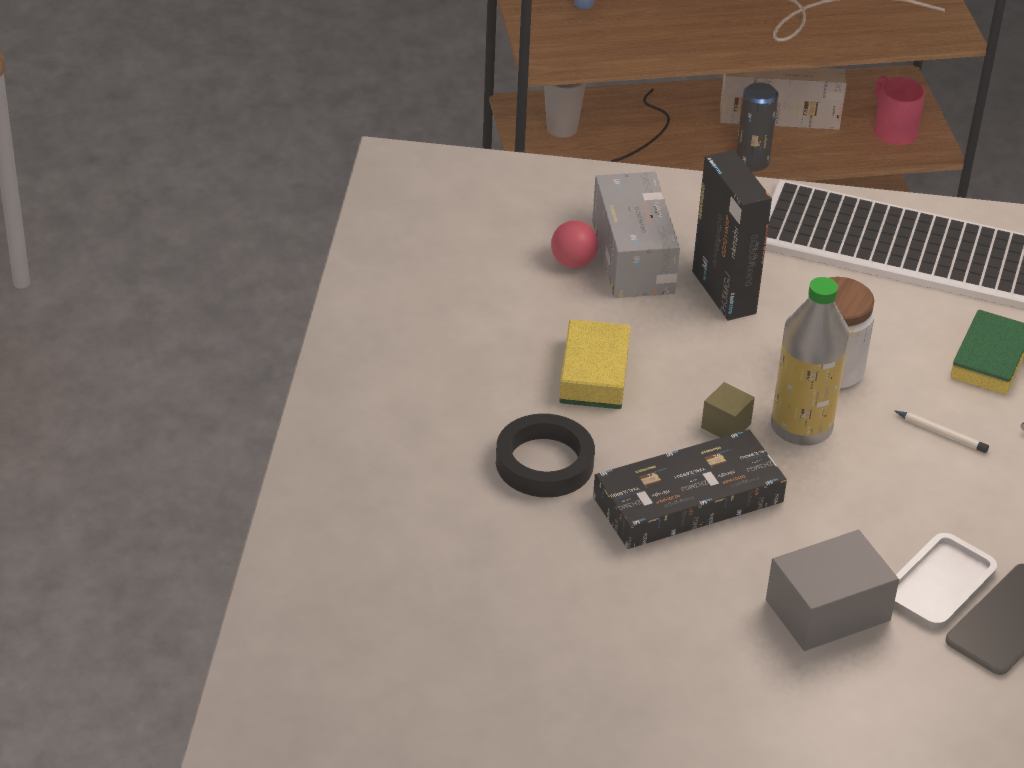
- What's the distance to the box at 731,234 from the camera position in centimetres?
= 276
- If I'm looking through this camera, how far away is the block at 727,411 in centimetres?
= 266
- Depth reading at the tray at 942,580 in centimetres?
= 253
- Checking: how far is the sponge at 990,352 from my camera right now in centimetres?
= 277
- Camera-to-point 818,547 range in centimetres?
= 247
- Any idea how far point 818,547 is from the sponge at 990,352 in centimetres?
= 42
